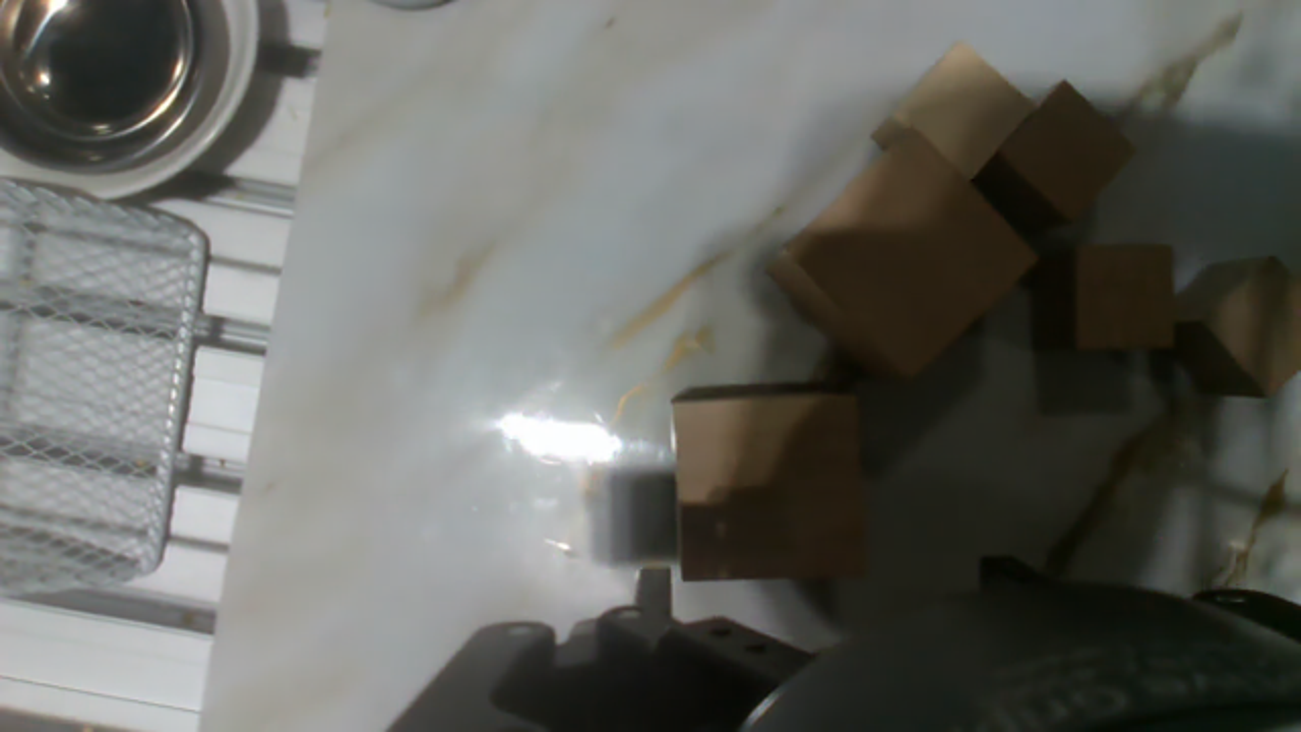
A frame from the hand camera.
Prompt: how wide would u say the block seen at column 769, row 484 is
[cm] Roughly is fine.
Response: 5 cm

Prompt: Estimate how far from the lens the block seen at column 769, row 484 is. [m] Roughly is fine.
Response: 0.25 m

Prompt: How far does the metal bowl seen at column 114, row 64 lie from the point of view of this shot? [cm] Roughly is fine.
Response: 29 cm

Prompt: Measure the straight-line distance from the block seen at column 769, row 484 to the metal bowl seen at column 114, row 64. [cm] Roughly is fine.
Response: 24 cm

